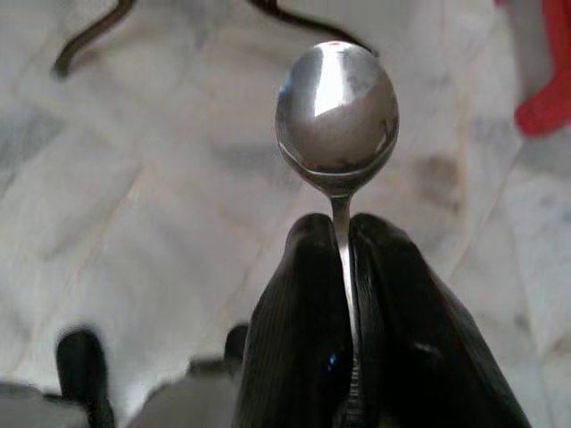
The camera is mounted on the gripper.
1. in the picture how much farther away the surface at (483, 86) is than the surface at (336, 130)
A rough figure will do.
around 0.67 meters
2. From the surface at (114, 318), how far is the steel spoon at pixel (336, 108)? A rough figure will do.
around 0.66 meters
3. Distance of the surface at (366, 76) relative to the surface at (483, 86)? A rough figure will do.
around 0.82 meters
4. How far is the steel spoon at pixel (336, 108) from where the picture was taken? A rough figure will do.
around 0.10 meters
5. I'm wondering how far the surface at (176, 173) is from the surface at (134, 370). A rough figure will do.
around 0.36 meters
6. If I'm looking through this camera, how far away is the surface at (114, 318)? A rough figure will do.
around 0.64 meters
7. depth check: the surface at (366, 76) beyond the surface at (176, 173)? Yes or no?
no
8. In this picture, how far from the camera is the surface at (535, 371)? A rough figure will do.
around 0.64 meters
